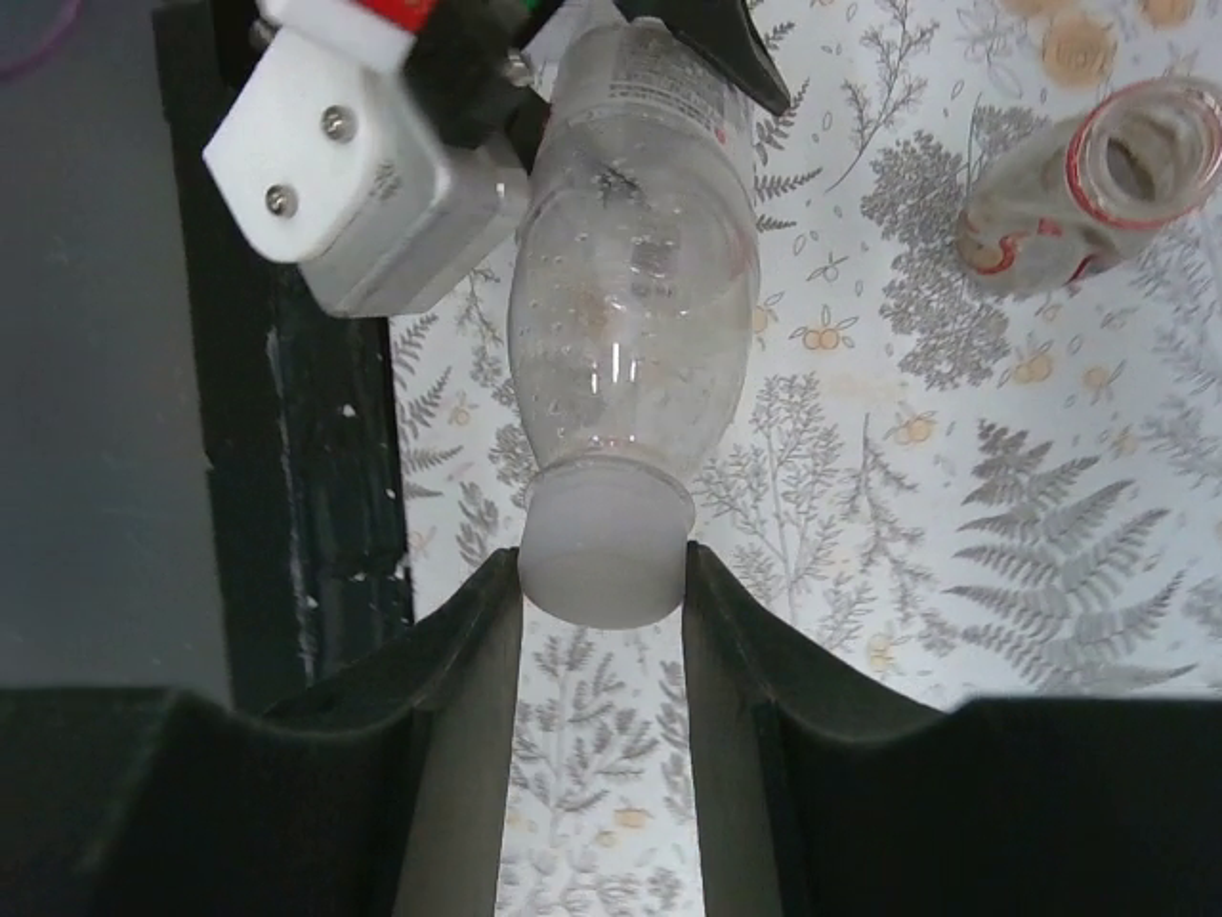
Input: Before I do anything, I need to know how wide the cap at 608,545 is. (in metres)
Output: 0.030 metres
